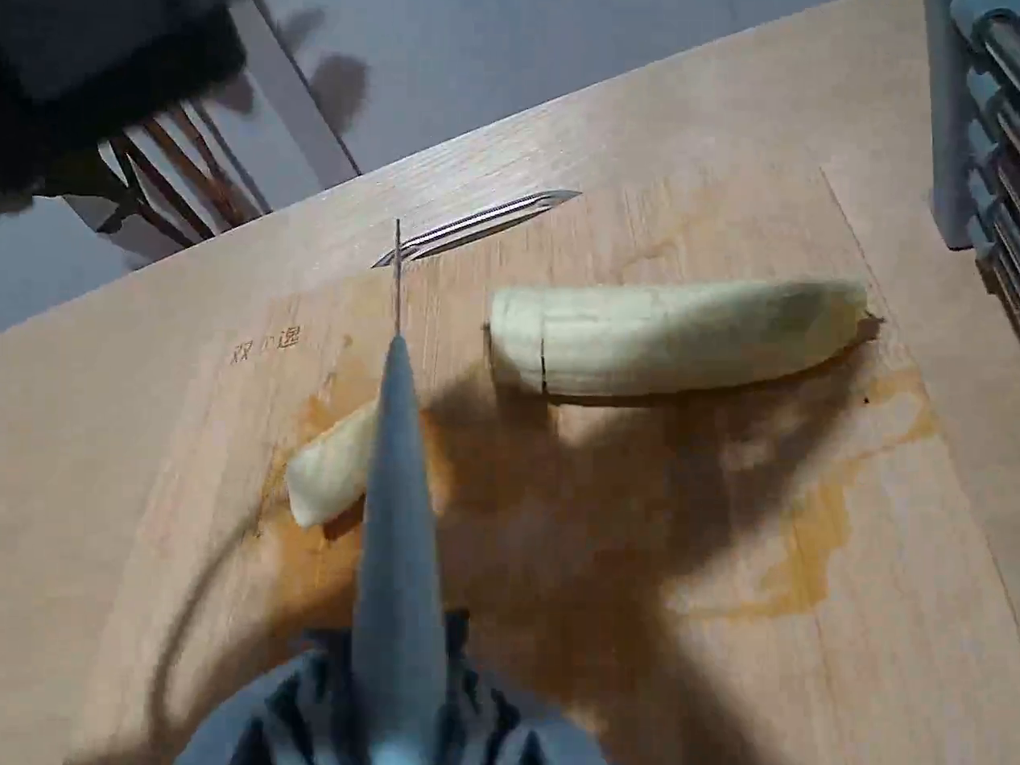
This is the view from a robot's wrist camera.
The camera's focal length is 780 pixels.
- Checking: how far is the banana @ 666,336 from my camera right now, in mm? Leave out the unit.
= 203
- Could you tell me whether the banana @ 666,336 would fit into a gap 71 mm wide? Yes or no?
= yes
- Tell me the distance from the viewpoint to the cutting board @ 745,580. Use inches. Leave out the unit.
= 6.9
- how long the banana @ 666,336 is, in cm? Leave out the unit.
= 9.7
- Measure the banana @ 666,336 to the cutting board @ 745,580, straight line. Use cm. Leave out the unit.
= 6.6
